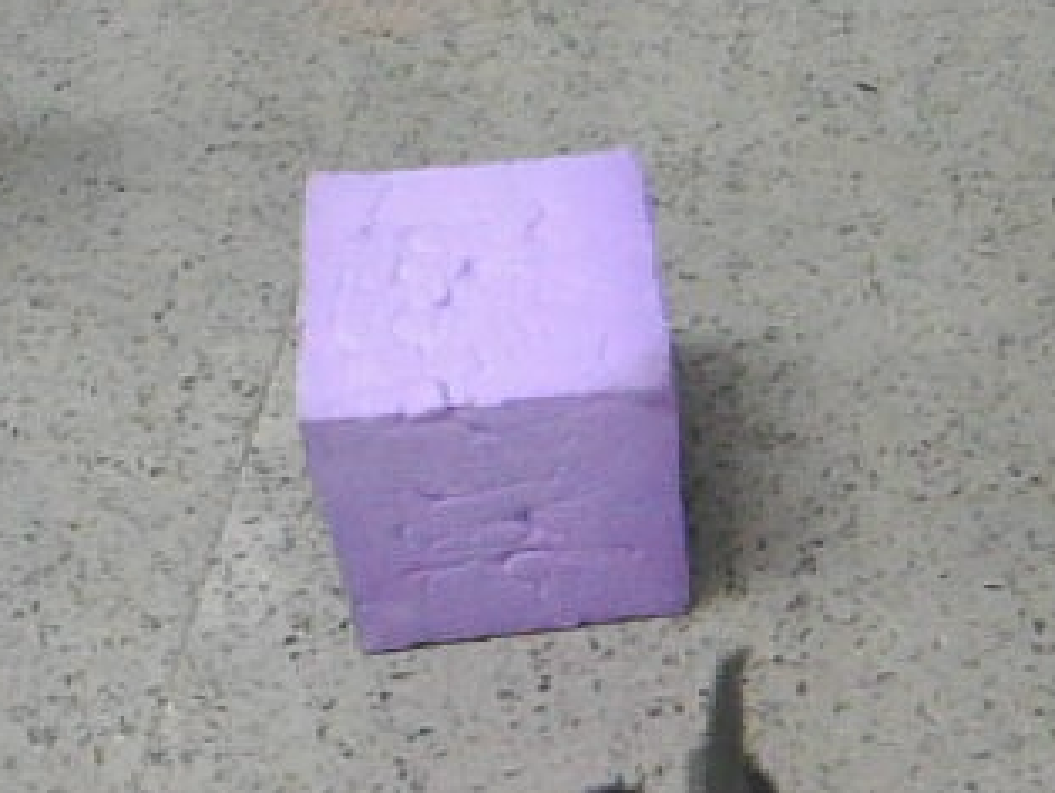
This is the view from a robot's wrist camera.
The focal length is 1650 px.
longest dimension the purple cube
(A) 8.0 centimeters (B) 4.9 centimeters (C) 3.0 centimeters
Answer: A
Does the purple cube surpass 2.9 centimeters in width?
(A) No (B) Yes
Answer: B
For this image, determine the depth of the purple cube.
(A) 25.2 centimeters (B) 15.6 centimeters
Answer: A
